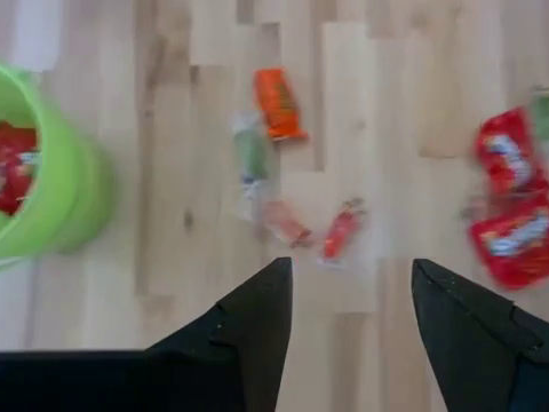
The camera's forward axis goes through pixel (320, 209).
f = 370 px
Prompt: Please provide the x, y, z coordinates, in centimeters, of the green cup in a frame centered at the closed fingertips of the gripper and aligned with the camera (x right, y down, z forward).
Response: (-19.3, -1.4, 15.0)

